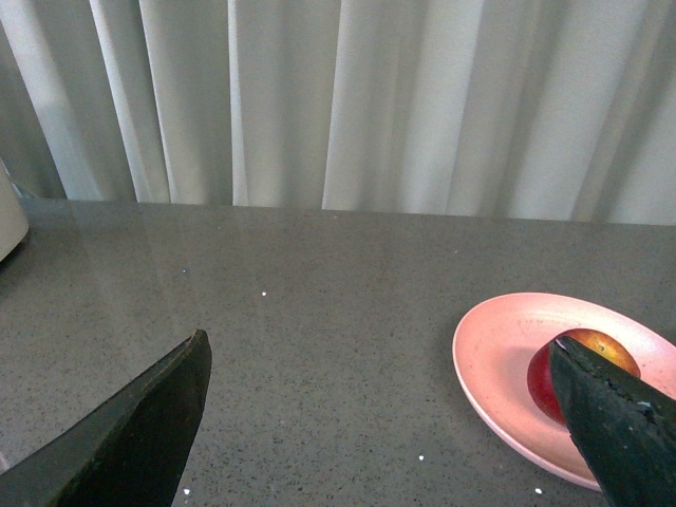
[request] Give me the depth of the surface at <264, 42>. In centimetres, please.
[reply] Looks like 58.7 cm.
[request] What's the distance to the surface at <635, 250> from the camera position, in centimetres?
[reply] 62.2 cm or so.
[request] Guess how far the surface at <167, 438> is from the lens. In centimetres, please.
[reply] About 8.0 cm.
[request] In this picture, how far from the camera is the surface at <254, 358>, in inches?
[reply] It's about 17.0 in away.
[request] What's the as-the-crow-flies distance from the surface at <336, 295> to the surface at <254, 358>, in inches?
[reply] Best guess: 5.4 in.
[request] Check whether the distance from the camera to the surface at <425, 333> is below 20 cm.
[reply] nope
